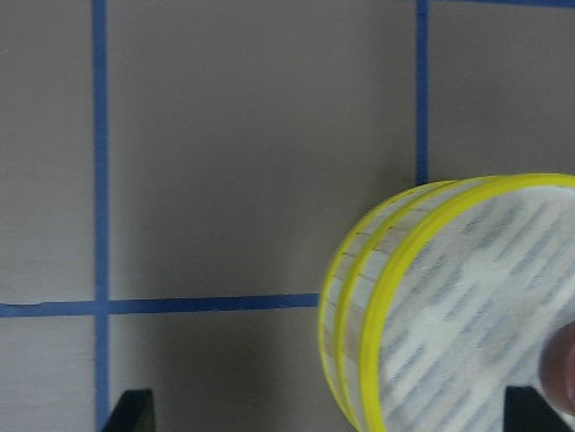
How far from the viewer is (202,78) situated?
0.422 m

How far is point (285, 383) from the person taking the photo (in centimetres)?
43.9

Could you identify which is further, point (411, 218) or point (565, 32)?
point (565, 32)

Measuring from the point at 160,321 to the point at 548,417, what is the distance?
1.088 ft

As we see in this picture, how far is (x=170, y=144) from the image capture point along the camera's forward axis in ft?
1.376

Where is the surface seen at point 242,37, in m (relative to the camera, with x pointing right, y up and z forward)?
(-0.034, 0.134, 0.425)

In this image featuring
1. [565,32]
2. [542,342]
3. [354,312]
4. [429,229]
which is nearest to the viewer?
[429,229]

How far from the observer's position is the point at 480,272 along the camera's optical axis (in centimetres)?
36.6

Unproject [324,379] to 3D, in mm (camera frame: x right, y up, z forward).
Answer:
(28, -125, 444)

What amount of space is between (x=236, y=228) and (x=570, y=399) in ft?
0.798

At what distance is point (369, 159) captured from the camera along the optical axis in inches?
17.47

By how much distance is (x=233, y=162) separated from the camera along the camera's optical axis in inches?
16.82

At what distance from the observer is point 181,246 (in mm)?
423

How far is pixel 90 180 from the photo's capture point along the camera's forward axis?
0.411m

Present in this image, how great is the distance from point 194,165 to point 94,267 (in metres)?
0.103

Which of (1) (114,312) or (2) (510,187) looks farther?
(1) (114,312)

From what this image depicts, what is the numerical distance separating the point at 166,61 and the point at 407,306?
24.3cm

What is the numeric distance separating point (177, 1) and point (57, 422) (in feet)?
1.041

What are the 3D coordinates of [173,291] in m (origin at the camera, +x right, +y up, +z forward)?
(-0.084, -0.056, 0.424)

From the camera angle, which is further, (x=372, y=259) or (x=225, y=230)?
(x=225, y=230)

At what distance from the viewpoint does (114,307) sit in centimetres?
41.7

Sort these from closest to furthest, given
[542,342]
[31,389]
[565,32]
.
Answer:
1. [542,342]
2. [31,389]
3. [565,32]

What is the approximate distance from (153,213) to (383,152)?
182 millimetres
